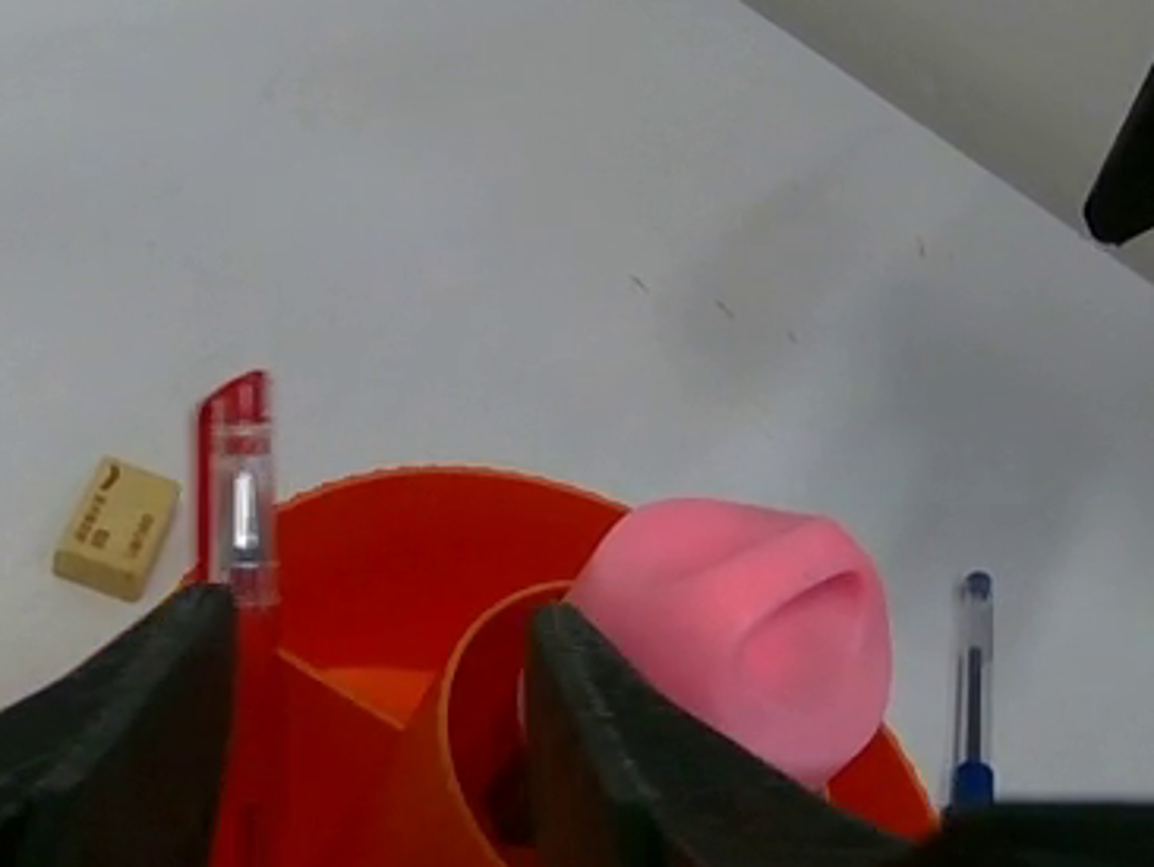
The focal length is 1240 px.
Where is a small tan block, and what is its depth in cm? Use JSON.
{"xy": [118, 528], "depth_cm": 30.6}
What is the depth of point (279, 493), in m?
0.347
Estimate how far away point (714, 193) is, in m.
0.541
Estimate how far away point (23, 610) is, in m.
0.297
